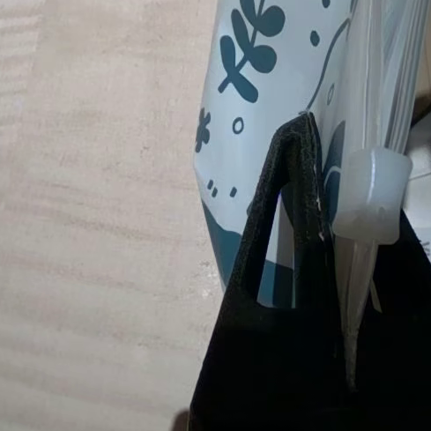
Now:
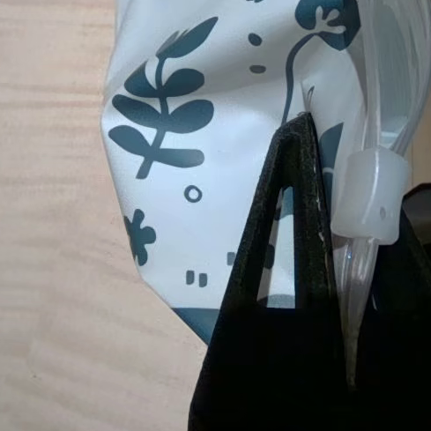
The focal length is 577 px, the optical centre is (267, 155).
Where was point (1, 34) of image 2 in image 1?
out of view
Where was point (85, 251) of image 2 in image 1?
[34, 201]
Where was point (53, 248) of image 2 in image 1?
out of view
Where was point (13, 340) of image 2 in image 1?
out of view
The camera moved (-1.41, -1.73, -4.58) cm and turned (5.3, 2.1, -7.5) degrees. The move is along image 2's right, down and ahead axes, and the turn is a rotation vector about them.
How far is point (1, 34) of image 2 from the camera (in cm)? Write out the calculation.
In image 1: out of view, so can't triangulate
Estimated depth ≈ 28.5 cm
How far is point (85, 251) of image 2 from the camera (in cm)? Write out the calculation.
In image 1: (34, 201)
Lens distortion: small
Corrected for the turn = (34, 201) rotated by (-5.3, -2.1, 7.5) degrees = (-1, 223)
Disparity in x = -1 − 85 = -86 px
Pixels from centre = -1 − 267 = -268 px
Depth = (focal length × move right − pixels from centre × move ahead) / disparity = (577 × (-1.41) − (-268) × (-4.58)) / (-86) = (-813.57 − 1227.44) / (-86) = -2041.01 / (-86) = 23.7 cm
